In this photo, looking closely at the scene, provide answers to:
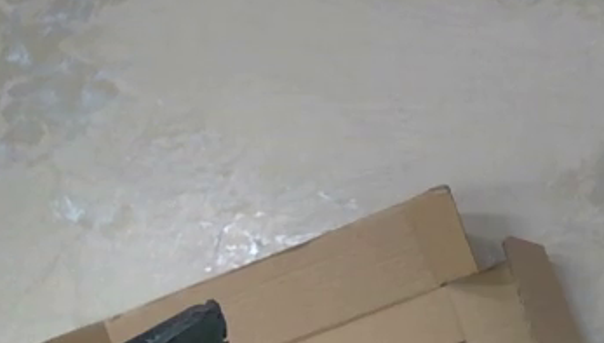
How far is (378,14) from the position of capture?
47.5 cm

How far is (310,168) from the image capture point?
17.47 inches

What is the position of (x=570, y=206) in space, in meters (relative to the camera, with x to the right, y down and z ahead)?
(0.141, 0.019, 0.382)

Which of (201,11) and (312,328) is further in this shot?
(201,11)

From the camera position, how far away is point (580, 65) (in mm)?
413

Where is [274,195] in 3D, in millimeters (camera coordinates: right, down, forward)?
(-14, 14, 444)

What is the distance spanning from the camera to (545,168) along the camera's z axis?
1.296 feet

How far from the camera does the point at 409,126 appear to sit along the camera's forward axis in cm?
43.4

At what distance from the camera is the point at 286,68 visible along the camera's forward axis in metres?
0.480

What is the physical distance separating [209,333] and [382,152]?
0.985 feet

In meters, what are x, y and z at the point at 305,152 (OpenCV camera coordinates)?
(0.004, -0.011, 0.449)

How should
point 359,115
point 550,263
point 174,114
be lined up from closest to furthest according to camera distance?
point 550,263 < point 359,115 < point 174,114

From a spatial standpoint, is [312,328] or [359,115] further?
[359,115]

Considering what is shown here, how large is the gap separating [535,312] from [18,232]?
311mm

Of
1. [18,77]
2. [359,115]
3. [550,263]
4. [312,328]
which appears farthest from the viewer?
[18,77]

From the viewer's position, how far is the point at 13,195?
1.658 ft

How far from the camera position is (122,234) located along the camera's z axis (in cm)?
46.7

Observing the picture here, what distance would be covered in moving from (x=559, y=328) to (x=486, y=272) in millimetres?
48

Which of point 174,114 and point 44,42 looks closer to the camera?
point 174,114

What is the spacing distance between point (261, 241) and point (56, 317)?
123 millimetres

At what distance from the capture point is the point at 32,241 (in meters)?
0.486

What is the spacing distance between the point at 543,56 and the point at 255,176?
182 millimetres

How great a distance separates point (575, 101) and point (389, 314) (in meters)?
0.156
